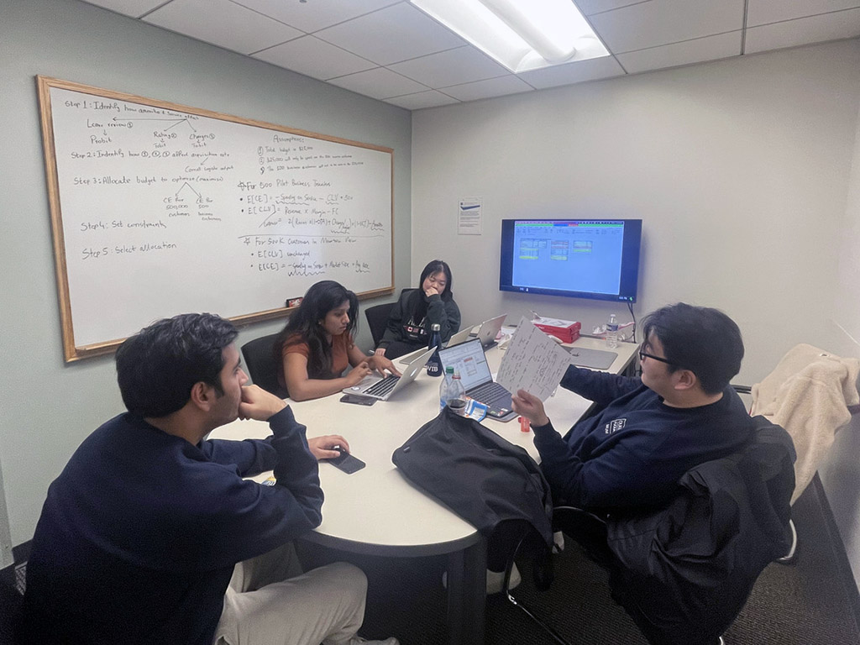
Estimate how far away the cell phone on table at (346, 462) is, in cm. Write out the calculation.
Opposite edges: (333, 447), (365, 466)
Real span ≈ 11.1 cm
Span in pixels = √((365 - 333)² + (466 - 447)²) = 37 px
Focal length ≈ 470 px
Depth = focal length · real span / span in pixels = 470 · 11.1 / 37 = 141.0 cm
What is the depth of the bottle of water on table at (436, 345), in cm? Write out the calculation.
Opposite edges: (434, 323), (434, 377)
Real span ≈ 26.4 cm
Span in pixels = 377 - 323 = 54 px
Depth = focal length · real span / span in pixels = 470 · 26.4 / 54 = 229.8 cm
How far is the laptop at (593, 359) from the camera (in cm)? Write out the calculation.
Opposite edges: (564, 348), (617, 354)
Real span ≈ 29.7 cm
Span in pixels = √((617 - 564)² + (354 - 348)²) = 53 px
Depth = focal length · real span / span in pixels = 470 · 29.7 / 53 = 263.4 cm
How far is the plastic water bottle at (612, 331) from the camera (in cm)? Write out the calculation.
Opposite edges: (612, 313), (611, 348)
Real span ≈ 23.5 cm
Span in pixels = √((612 - 611)² + (348 - 313)²) = 35 px
Depth = focal length · real span / span in pixels = 470 · 23.5 / 35 = 315.6 cm
